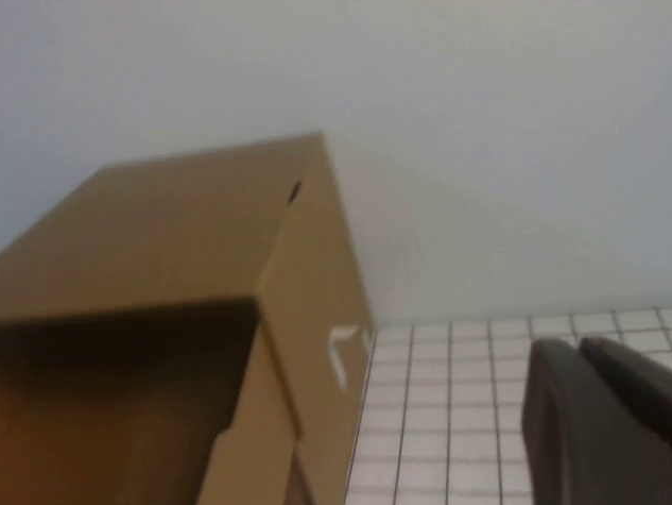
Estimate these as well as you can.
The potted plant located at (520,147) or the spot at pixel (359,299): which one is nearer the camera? I can't spot any potted plant.
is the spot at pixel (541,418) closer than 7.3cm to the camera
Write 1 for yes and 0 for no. 0
